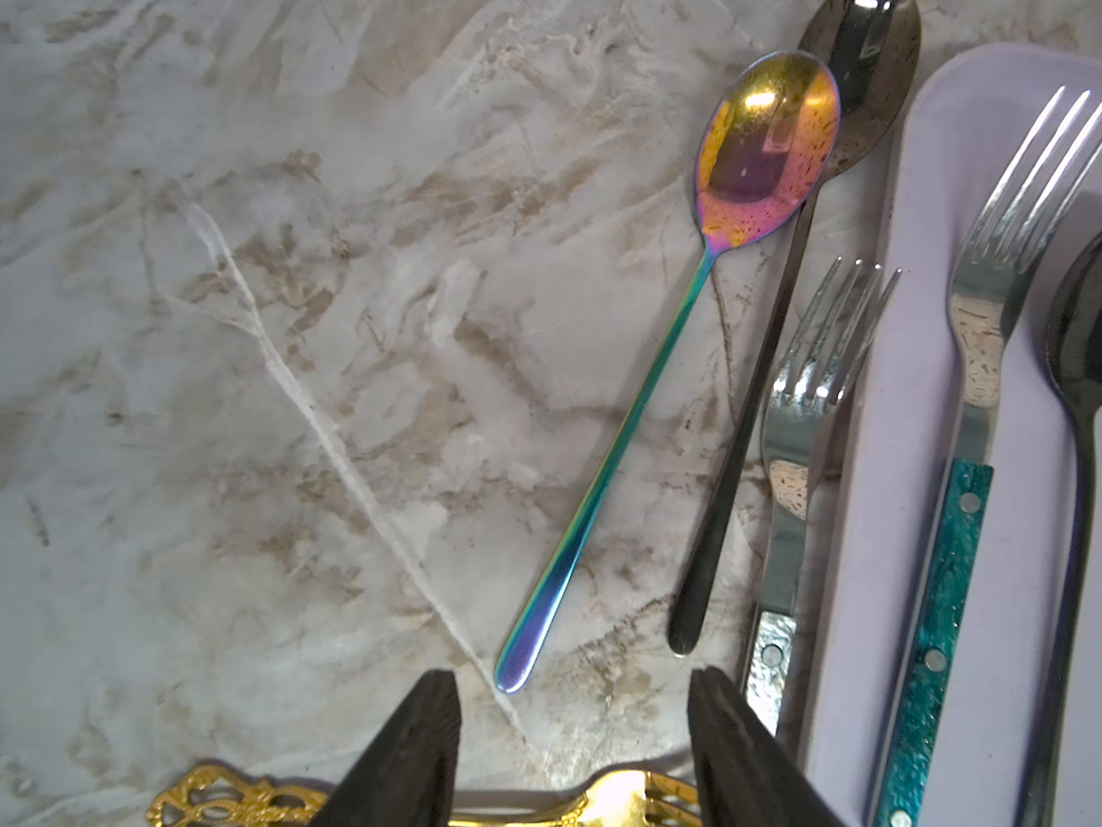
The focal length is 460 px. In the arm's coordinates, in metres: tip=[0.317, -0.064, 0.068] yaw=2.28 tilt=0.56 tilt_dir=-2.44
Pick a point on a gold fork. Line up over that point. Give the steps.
Gold fork: at (217, 797)
Where the gripper would land: (578, 610)
Gap right in the picture ≈ -0.117 m
Gap up in the picture ≈ -0.055 m
Picture right, in the arm's axes = (cos(yaw), sin(yaw)) = (cos(2.28), sin(2.28)) = (-0.651, 0.759)
Picture up, in the arm's axes = (-sin(yaw), cos(yaw)) = (-0.759, -0.651)
Move = gap right × picture right + gap up × picture up = -0.117 × (-0.651, 0.759) + (-0.055) × (-0.759, -0.651) = (0.118, -0.053) m
Goal = tip + move = (0.317, -0.064) + (0.118, -0.053) = (0.435, -0.117) m
Distance to move = √(0.118² + (-0.053)²) = 0.129 m
Lined up before moving (within 0.02 m)? 0.129 ≥ 0.02, so no
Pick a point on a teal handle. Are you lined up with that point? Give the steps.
Teal handle: at (529, 632)
Where the gripper would land: (578, 610)
Gap right in the picture ≈ -0.016 m
Gap up in the picture ≈ -0.006 m
Picture right, in the arm's axes = (cos(yaw), sin(yaw)) = (cos(2.28), sin(2.28)) = (-0.651, 0.759)
Picture up, in the arm's axes = (-sin(yaw), cos(yaw)) = (-0.759, -0.651)
Move = gap right × picture right + gap up × picture up = -0.016 × (-0.651, 0.759) + (-0.006) × (-0.759, -0.651) = (0.015, -0.008) m
Goal = tip + move = (0.317, -0.064) + (0.015, -0.008) = (0.332, -0.072) m
Distance to move = √(0.015² + (-0.008)²) = 0.017 m
Lined up (within 0.02 m)? 0.017 < 0.02, so yes
